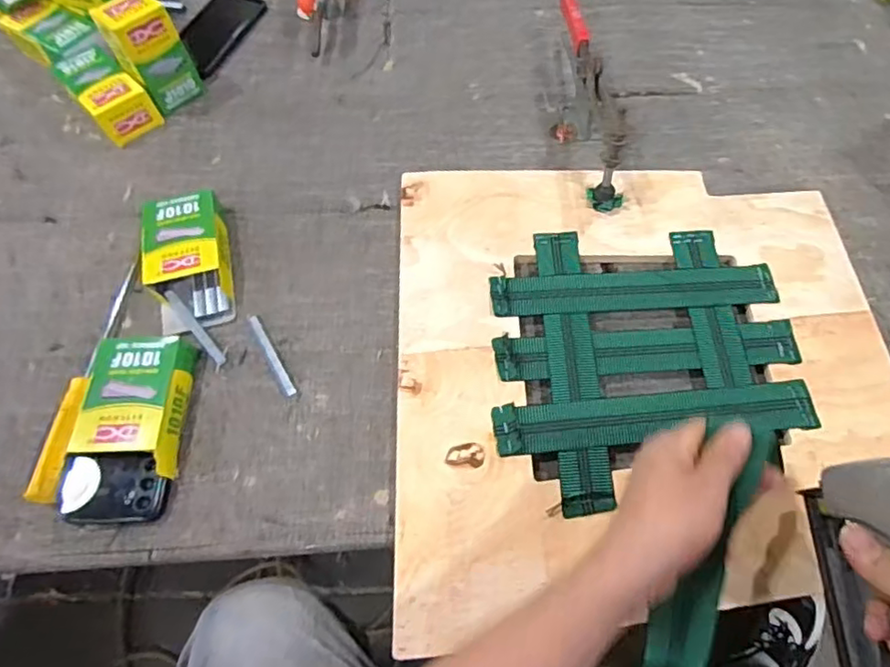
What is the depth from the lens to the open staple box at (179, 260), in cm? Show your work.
Opposite edges: (205, 189), (205, 326)
Actual size across the line of sight: about 14.4 cm
Apparent size = 326 - 189 = 137 px
Focal length: about 600 px
Depth = focal length * actual size / apparent size = 600 * 14.4 / 137 = 63.1 cm
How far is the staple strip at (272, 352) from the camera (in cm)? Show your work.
Opposite edges: (251, 315), (293, 397)
Actual size across the line of sight: about 9.2 cm
Apparent size = sqrt((293 - 251)^2 + (397 - 315)^2) = 92 px
Depth = focal length * actual size / apparent size = 600 * 9.2 / 92 = 60.0 cm
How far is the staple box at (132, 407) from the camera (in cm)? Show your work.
Opposite edges: (190, 342), (157, 474)
Actual size across the line of sight: about 12.6 cm
Apparent size = sqrt((190 - 157)^2 + (474 - 342)^2) = 136 px
Depth = focal length * actual size / apparent size = 600 * 12.6 / 136 = 55.6 cm
